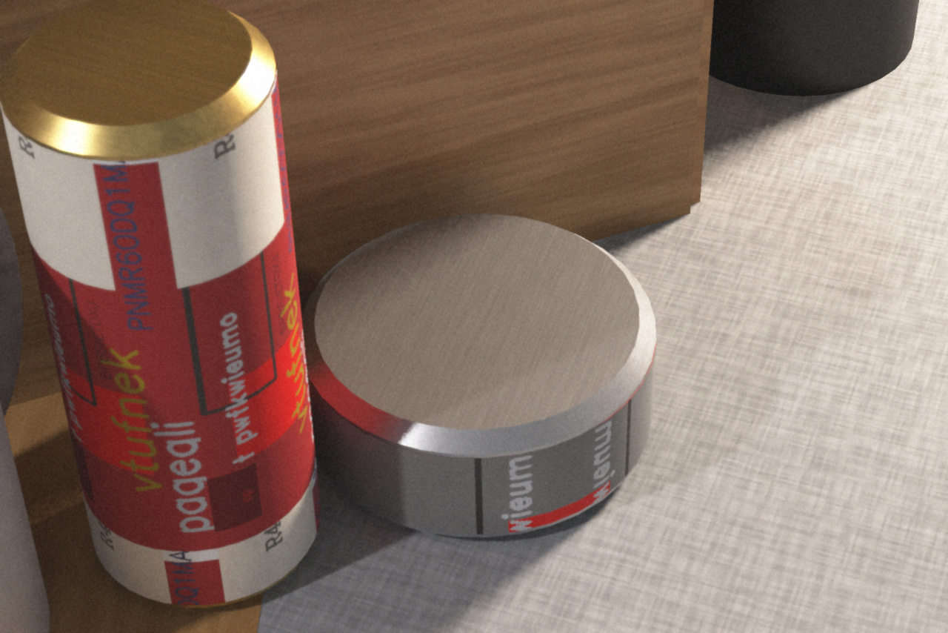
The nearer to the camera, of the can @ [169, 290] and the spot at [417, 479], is the can @ [169, 290].
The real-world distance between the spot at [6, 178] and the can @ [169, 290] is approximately 9.3 cm.
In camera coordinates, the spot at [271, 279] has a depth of 41.0 cm.
